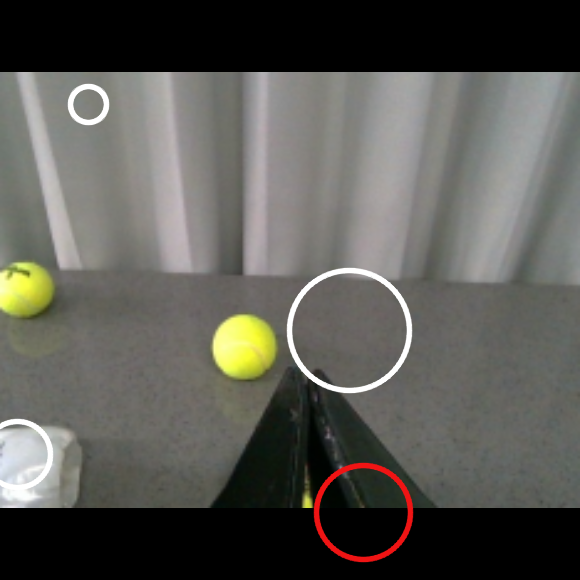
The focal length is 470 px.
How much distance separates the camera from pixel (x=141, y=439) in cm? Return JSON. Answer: {"value_cm": 43}
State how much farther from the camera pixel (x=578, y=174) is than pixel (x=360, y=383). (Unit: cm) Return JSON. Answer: {"value_cm": 15}
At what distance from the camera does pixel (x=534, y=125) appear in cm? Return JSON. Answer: {"value_cm": 59}
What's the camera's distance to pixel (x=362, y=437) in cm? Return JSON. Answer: {"value_cm": 8}
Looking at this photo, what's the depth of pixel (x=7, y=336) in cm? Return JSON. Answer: {"value_cm": 55}
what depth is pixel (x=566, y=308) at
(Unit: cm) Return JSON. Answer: {"value_cm": 67}
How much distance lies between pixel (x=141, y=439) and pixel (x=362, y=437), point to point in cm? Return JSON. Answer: {"value_cm": 40}
